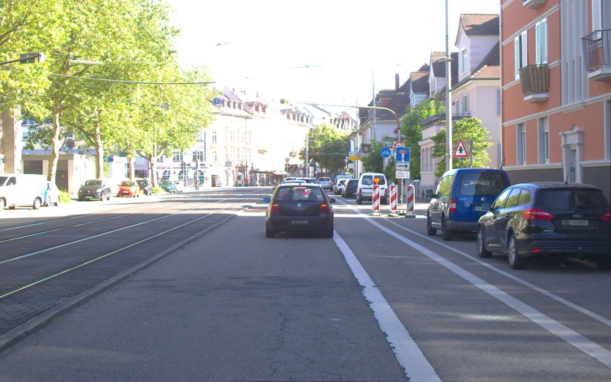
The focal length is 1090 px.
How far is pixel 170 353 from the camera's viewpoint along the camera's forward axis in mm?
9445

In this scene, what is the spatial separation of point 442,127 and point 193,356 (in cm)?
5736

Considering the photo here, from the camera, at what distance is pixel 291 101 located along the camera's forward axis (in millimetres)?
60485

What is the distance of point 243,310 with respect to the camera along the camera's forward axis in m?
12.6

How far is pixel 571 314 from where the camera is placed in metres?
12.7

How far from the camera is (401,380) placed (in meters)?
8.34

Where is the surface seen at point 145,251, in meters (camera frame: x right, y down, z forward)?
(-2.95, 1.20, 20.33)

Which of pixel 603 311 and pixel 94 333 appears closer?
pixel 94 333

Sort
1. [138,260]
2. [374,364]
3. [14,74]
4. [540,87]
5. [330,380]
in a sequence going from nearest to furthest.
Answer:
[330,380], [374,364], [138,260], [540,87], [14,74]

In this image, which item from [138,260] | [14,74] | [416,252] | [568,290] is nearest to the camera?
[568,290]

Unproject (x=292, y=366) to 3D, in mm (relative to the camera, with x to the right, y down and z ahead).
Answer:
(-90, 1469, 9008)

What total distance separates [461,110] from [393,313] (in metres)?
61.2

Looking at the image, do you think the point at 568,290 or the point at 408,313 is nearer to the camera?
the point at 408,313

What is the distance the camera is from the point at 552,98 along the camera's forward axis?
114 ft

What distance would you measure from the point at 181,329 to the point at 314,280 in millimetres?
5562

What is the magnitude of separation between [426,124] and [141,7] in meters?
22.4

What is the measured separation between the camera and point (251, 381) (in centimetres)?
828

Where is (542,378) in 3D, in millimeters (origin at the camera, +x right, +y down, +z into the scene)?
(1866, 1482, 8501)

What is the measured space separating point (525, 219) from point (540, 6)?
1907 centimetres

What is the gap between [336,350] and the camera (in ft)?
31.9

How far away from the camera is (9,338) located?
9.79 meters

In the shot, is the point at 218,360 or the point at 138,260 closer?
the point at 218,360

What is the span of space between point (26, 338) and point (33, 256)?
10.1 metres
